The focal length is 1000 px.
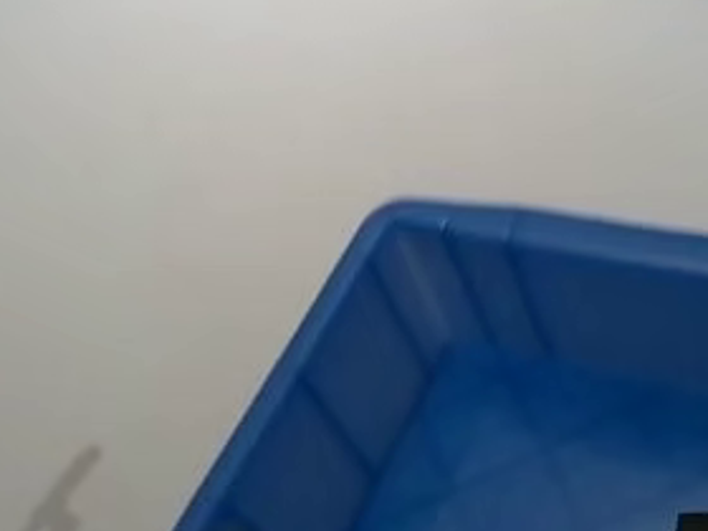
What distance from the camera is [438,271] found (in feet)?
1.14

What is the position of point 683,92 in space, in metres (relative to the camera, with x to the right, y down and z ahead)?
(0.145, -0.076, 0.429)

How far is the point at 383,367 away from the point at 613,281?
0.292 feet

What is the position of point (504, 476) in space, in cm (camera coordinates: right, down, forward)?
(5.2, 7.3, 33.7)

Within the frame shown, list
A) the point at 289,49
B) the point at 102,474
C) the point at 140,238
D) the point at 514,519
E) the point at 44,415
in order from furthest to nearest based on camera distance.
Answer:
the point at 289,49
the point at 140,238
the point at 44,415
the point at 102,474
the point at 514,519

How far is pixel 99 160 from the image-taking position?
21.79 inches

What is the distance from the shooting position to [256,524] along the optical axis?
0.31m

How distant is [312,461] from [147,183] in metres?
0.25

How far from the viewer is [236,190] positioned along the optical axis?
0.50 m

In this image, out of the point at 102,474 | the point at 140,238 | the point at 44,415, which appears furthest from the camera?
the point at 140,238

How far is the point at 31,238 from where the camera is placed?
532 mm

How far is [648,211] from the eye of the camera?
0.40 metres

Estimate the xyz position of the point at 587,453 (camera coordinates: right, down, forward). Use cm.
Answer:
(7.9, 6.4, 33.1)

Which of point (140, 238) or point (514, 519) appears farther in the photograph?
point (140, 238)

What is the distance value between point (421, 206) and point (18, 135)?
0.34 m

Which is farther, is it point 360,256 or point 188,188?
point 188,188

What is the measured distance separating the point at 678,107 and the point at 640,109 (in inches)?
0.64

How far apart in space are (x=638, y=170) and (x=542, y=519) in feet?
0.53

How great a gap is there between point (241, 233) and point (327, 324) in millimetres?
164

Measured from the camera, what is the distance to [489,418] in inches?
13.94

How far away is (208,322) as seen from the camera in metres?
0.45

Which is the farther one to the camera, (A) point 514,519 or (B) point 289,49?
(B) point 289,49

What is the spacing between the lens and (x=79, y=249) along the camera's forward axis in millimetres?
514
